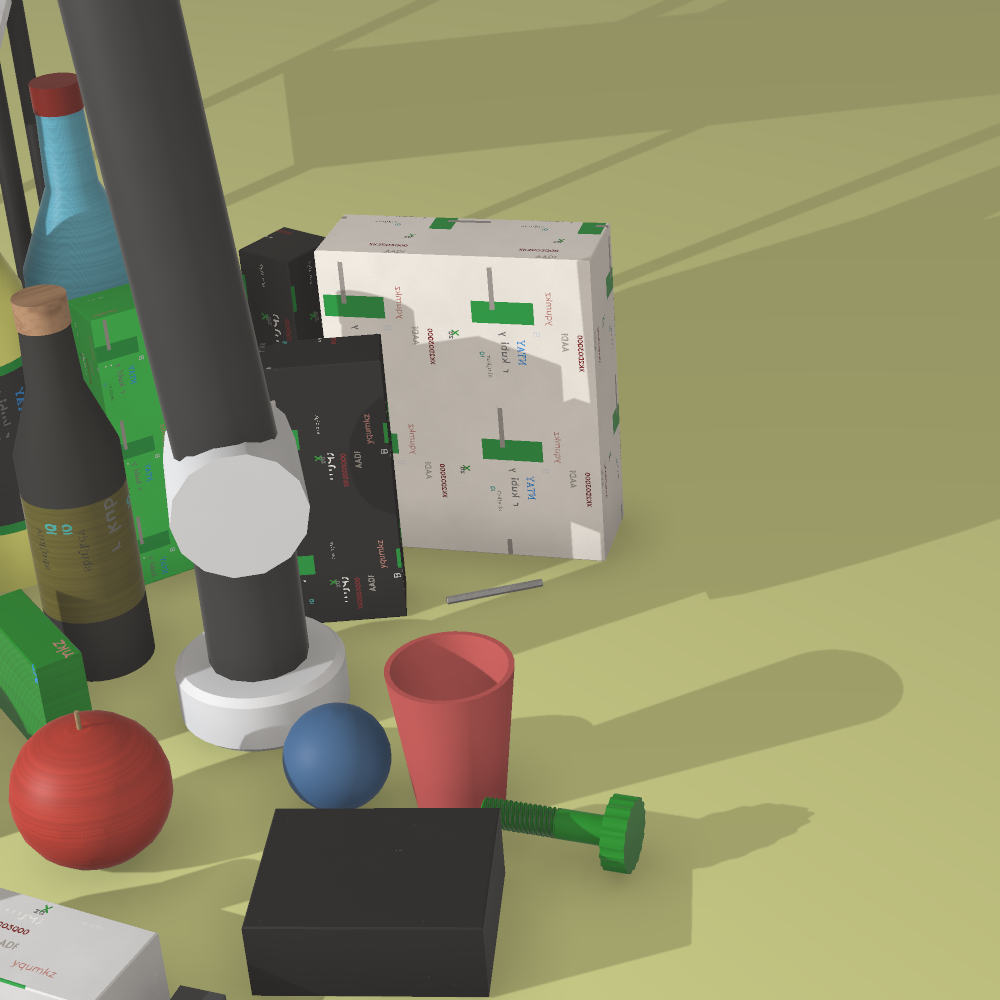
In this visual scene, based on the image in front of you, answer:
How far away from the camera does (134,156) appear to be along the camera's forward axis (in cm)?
106.3

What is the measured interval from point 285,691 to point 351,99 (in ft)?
3.543

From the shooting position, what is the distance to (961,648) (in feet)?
4.125

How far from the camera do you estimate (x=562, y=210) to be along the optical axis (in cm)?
187.5

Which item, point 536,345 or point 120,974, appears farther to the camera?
point 536,345

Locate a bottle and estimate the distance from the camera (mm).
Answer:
(76, 497), 1230 mm

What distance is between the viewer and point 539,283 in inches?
50.56

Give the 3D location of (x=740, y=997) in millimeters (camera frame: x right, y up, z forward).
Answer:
(110, -228, 1020)

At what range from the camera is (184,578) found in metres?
1.384

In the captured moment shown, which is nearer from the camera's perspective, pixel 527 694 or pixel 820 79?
pixel 527 694

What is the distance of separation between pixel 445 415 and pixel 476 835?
0.347m

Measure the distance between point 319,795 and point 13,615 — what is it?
0.706 feet

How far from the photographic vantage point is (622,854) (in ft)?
3.553

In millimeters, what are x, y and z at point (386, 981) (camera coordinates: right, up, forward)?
(-53, -223, 1031)

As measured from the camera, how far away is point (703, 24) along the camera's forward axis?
2.295 meters

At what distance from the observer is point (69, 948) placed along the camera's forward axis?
1016 mm

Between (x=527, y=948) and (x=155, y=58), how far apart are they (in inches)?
17.97

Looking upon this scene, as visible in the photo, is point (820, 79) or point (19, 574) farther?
point (820, 79)
